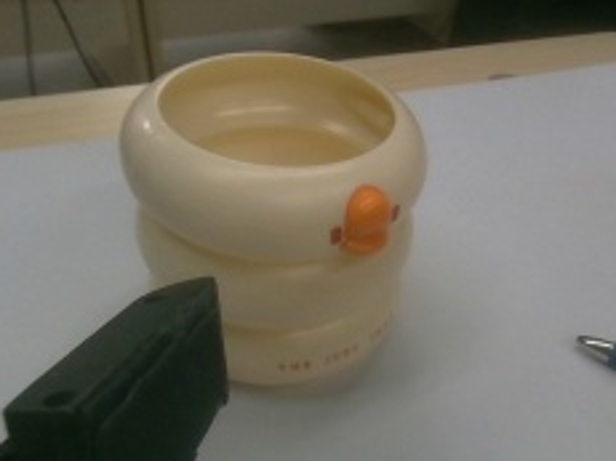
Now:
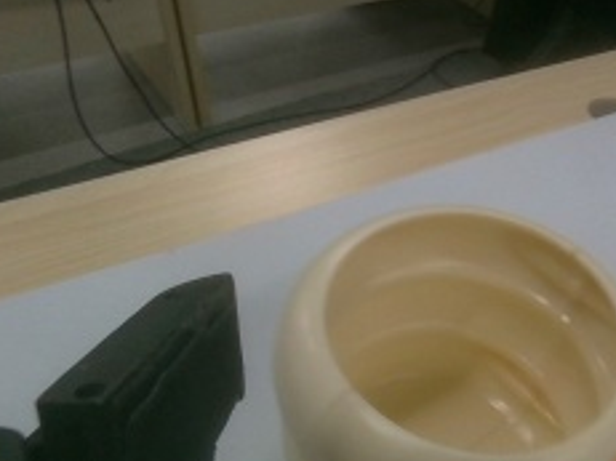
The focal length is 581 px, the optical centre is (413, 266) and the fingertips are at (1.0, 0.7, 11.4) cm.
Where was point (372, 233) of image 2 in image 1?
[203, 63]
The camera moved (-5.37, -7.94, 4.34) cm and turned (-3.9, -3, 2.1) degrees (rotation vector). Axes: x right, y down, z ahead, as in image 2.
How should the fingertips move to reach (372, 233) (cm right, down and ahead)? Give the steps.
Same point in image 1: (203, 63)
Lens distortion: small
Without the rotation = (203, 63) rotated by (3.9, 3, -2.1) degrees = (224, 29)
Parallax in y = 29 - 233 = -204 px
Pixels from centre = 29 - 266 = -237 px
Depth = (focal length * move down - pixels from centre * move ahead) / parallax = (581 * (-7.94) - (-237) * 4.34) / (-204) = (-4613.14 - (-1028.58)) / (-204) = -3584.56 / (-204) = 17.6 cm
Right of the camera = (x - centre x) * depth / focal length = (372 - 413) * 17.6 / 581 = -1.2 cm
Down from the camera = (y - centre y) * depth / focal length = (233 - 266) * 17.6 / 581 = -1.0 cm
Offset = (right, down, depth) - fingertips = (-1.2, -1.0, 17.6) - (1.0, 0.7, 11.4) = (-2.2, -1.7, 6.2) cm
Between the fingers? no
